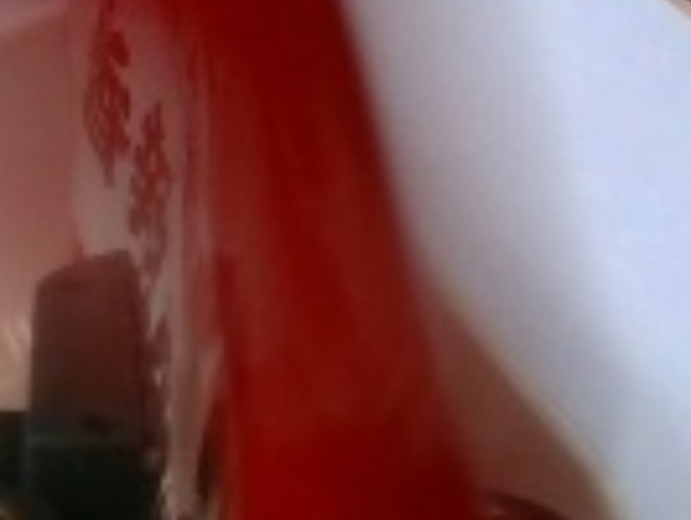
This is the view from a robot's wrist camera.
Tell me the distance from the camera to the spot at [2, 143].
20.0 centimeters

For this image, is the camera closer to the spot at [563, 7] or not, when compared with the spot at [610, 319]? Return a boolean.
False

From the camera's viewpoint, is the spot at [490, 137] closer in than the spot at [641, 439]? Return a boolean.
False

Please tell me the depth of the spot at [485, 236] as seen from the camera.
28.8 centimeters

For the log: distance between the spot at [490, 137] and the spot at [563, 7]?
5.7 centimeters

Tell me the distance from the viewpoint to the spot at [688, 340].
27.2 centimeters

